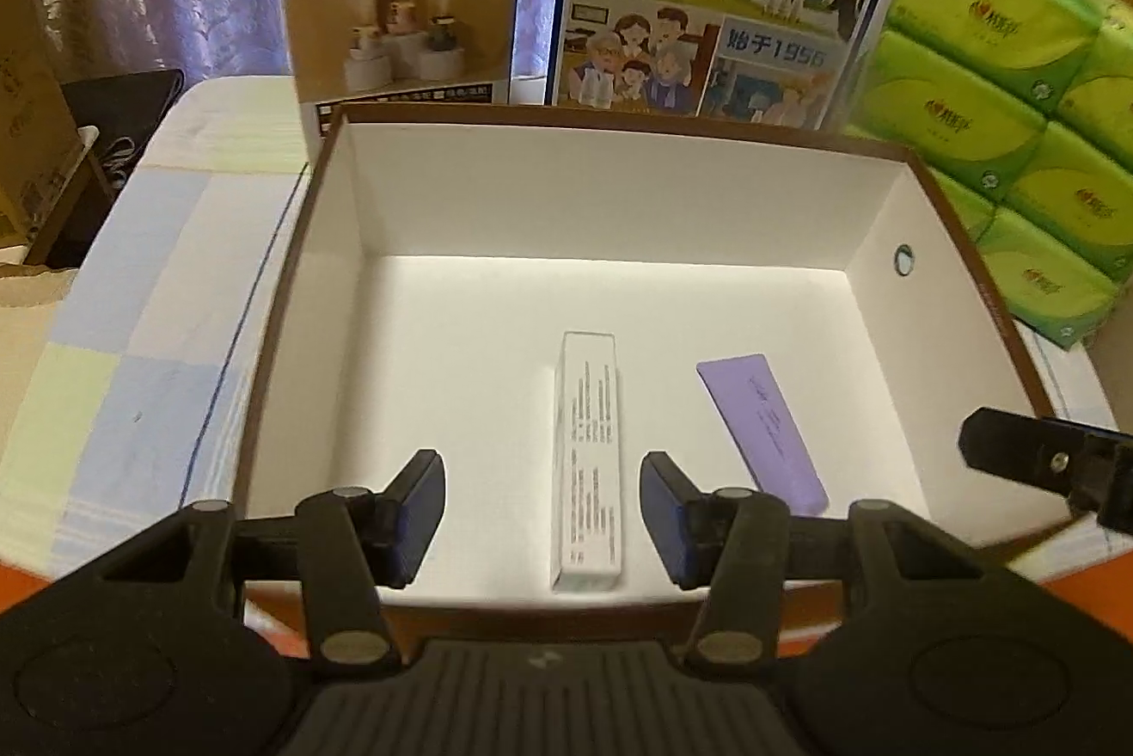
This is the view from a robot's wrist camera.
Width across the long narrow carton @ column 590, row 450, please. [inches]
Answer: approximately 1.2 in
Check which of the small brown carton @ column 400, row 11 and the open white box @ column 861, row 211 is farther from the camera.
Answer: the open white box
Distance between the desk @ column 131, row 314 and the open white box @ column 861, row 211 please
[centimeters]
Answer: approximately 47.8 cm
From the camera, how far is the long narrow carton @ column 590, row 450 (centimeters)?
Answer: approximately 28.8 cm
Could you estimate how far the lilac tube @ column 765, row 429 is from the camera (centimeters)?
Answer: approximately 33.6 cm
